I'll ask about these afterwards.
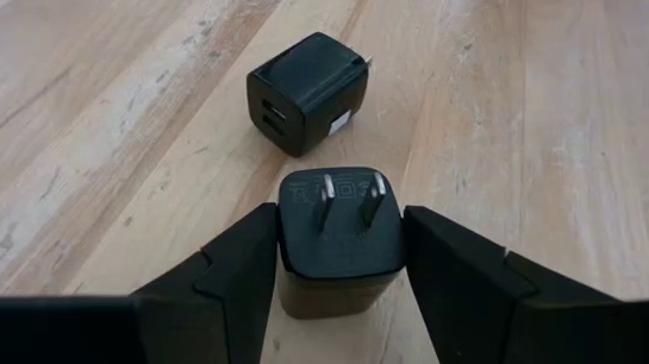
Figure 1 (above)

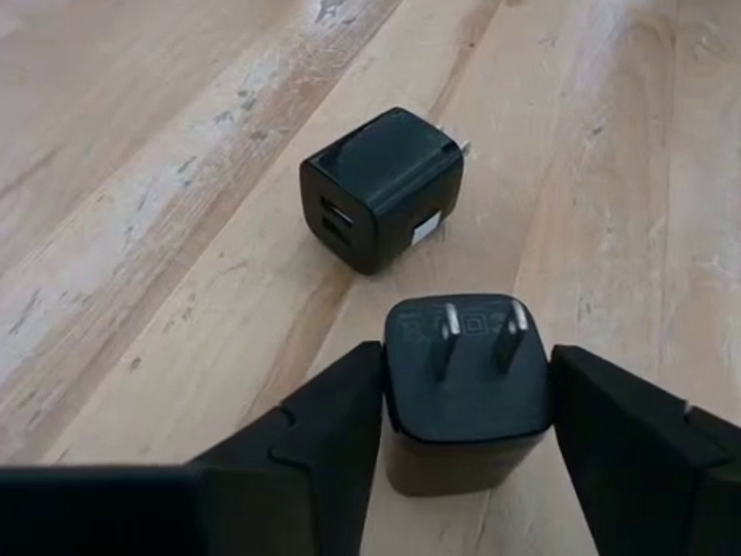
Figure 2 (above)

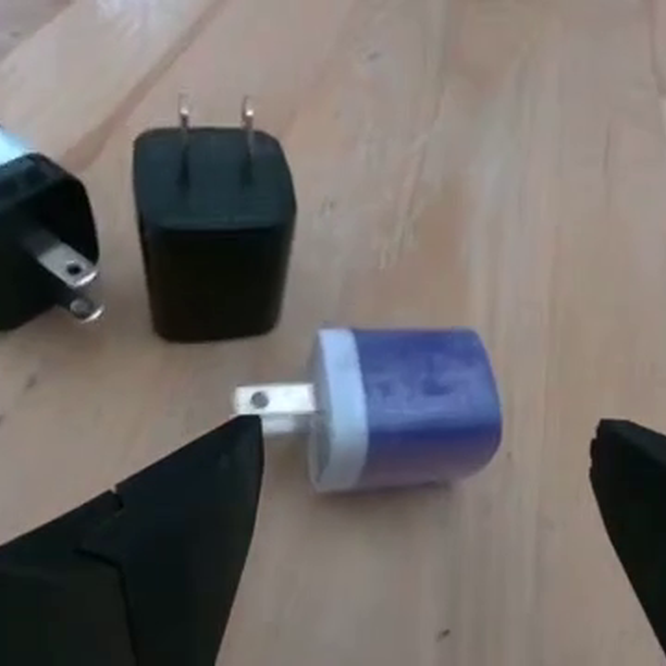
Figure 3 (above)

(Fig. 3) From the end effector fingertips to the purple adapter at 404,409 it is 0.3 in.
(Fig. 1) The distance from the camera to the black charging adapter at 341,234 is 3.7 in.
